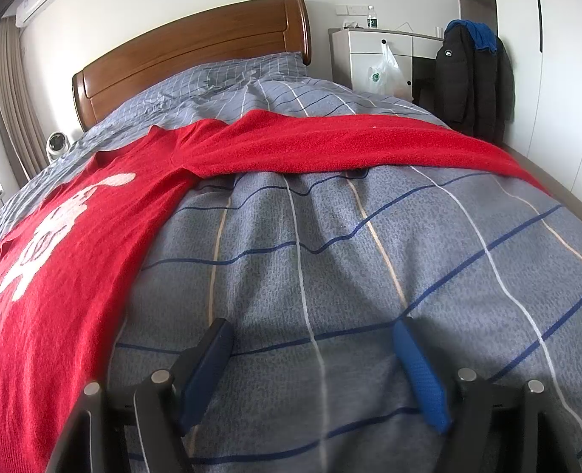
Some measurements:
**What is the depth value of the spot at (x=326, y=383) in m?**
0.080 metres

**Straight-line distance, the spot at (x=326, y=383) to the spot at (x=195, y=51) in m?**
1.827 metres

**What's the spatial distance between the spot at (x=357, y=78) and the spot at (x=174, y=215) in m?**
1.462 metres

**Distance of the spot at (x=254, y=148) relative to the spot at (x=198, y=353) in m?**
0.174 metres

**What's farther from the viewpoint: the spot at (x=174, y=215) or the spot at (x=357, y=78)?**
the spot at (x=357, y=78)

